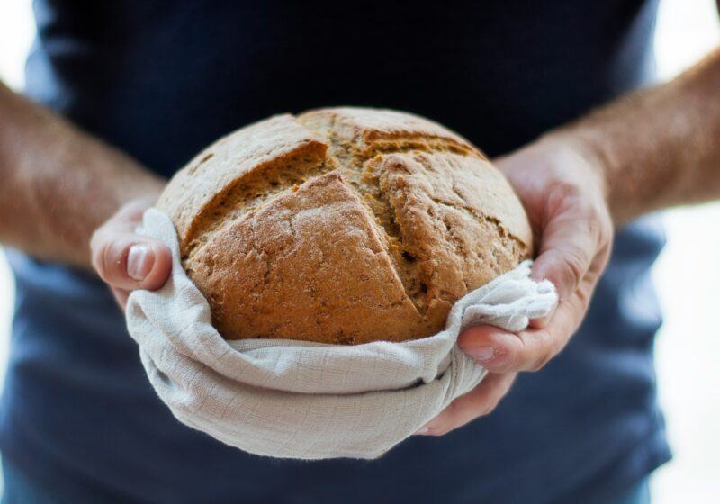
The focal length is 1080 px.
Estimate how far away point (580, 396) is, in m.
0.849
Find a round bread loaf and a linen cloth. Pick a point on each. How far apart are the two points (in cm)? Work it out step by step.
Round bread loaf: at (344, 227), depth ≈ 60.3 cm
Linen cloth: at (310, 374), depth ≈ 58.2 cm
Difference in the image plane ≈ 8.2 cm
Depth difference = 60.3 - 58.2 = 2.1 cm
Distance = √(difference in the image plane² + depth difference²) = √(8.2² + 2.1²) = 8.5 cm
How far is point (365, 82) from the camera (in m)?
0.804
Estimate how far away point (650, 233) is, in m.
0.875
